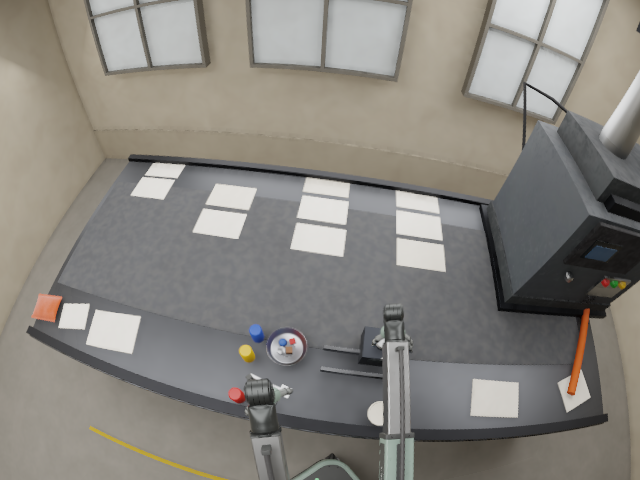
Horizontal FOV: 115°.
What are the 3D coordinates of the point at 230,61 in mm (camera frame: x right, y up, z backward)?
(-757, 1509, -2339)

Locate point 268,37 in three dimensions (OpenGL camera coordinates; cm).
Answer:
(-38.8, 152.7, -205.4)

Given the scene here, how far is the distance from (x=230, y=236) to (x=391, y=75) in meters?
1.685

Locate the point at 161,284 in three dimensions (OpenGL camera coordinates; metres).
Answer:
(-0.822, -0.231, -1.507)

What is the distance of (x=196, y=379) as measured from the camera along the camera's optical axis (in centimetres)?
124.7

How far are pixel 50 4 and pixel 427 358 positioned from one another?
429.2 centimetres

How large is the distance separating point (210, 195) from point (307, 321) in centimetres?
100.3

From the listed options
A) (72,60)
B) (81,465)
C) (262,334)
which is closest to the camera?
(262,334)

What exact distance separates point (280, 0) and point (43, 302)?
2484 mm

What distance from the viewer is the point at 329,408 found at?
3.977 feet

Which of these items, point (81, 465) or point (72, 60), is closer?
point (81, 465)

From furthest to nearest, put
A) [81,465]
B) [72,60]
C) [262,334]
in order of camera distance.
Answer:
[72,60] > [81,465] > [262,334]

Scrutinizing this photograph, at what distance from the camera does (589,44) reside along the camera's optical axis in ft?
4.795

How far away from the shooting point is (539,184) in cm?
129.1

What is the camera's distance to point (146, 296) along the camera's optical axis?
1459 mm

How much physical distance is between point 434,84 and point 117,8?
9.070ft

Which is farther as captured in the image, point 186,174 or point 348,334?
point 186,174

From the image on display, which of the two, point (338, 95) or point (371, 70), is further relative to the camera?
point (338, 95)

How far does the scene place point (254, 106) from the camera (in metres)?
2.694

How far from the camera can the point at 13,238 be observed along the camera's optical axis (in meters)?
2.107

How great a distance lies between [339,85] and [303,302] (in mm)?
1840

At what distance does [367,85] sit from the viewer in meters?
2.384

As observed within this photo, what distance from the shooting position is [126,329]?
4.399ft
